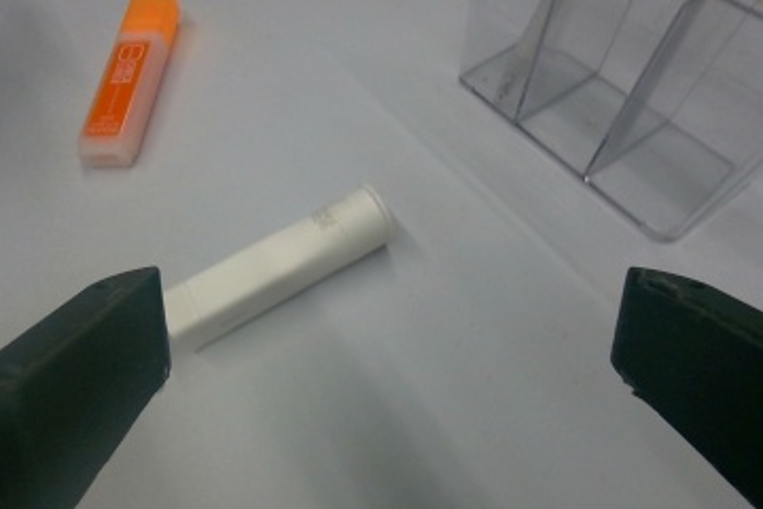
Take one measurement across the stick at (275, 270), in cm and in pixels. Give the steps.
Real size ≈ 2.5 cm
Endpoints: (260, 240), (290, 298)
Size in the image = √((290 - 260)² + (298 - 240)²) = 65 px
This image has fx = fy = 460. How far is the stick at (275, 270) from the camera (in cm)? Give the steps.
Depth = focal length · real size / size in the image = 460 · 2.5 / 65 = 17.7 cm
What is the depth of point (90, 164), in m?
0.22
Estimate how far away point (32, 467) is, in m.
0.06
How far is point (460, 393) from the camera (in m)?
0.16
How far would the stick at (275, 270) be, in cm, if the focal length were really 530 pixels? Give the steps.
Depth = focal length · real size / size in the image = 530 · 2.5 / 65 = 20.4 cm
